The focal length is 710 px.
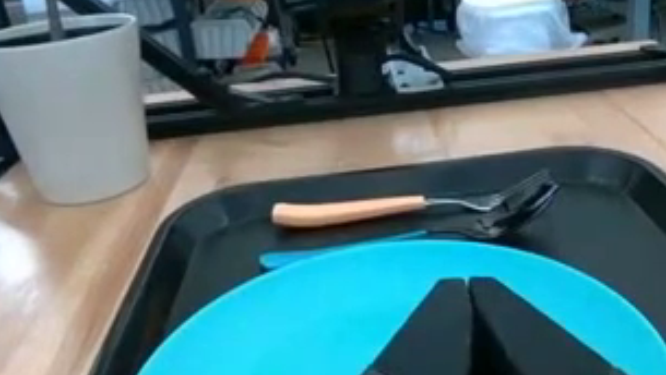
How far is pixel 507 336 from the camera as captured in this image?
8.2 cm

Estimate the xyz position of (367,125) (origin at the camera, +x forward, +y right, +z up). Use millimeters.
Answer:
(694, 36, 61)

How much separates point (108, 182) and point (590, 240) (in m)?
0.382

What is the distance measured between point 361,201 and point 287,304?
12.9cm

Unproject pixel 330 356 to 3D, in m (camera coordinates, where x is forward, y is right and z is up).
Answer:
(0.366, 0.000, -0.087)

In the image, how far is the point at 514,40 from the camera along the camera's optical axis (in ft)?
8.128

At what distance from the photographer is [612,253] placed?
422 mm

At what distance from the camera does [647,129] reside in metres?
0.594

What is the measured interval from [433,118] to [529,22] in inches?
76.19

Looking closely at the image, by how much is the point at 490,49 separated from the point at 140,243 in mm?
2199

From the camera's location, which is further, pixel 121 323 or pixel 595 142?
pixel 595 142

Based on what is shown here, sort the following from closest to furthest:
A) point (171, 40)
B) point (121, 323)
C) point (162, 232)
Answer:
1. point (121, 323)
2. point (162, 232)
3. point (171, 40)

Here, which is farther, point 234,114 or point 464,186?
point 234,114

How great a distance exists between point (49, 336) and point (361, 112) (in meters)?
0.389

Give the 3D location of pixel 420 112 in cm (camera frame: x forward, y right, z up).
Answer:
(70.9, 9.0, 7.6)

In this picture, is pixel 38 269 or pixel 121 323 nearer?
pixel 121 323

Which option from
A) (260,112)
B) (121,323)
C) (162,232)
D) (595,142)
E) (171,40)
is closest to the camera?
(121,323)

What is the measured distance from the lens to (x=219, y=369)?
348 mm

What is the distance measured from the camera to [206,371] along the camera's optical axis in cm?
34.4

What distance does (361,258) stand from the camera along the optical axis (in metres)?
0.409

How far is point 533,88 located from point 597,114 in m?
0.086

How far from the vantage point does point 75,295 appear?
0.461 metres

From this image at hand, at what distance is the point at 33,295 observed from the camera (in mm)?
468
